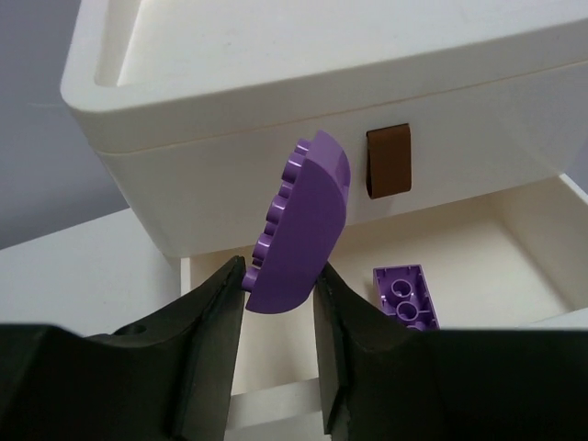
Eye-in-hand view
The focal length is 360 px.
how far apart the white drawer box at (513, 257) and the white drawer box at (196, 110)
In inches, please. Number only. 9.4
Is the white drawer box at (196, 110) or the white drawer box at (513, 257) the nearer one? white drawer box at (196, 110)
